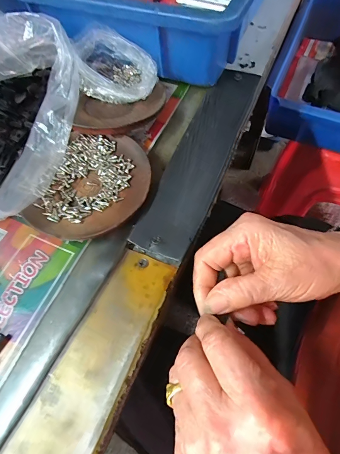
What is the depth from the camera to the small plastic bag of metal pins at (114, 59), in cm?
29.9
